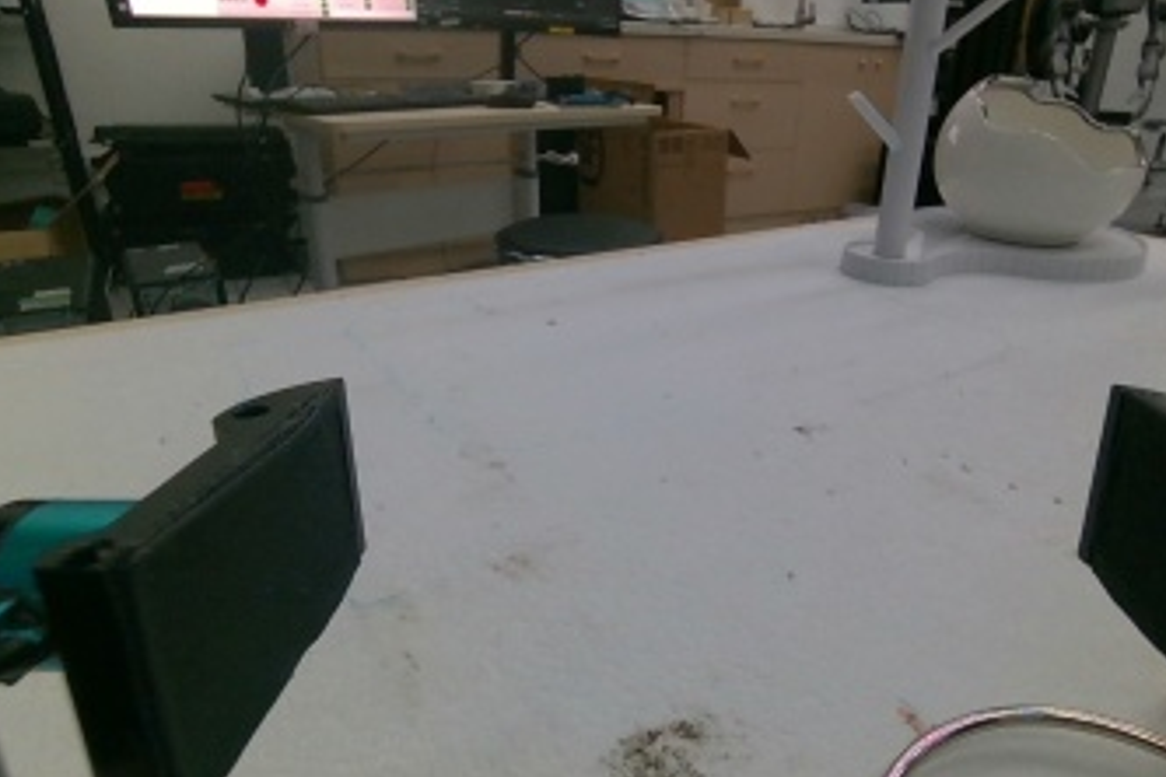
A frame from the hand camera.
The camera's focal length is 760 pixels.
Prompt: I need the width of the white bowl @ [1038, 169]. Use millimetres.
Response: 129 millimetres wide.

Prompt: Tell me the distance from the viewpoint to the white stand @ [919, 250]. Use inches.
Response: Somewhere near 20 inches.

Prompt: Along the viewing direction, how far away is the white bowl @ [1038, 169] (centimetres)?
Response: The camera is 49 centimetres from the white bowl @ [1038, 169].

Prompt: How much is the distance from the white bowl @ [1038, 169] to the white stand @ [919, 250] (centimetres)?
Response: About 9 centimetres, straight-line.

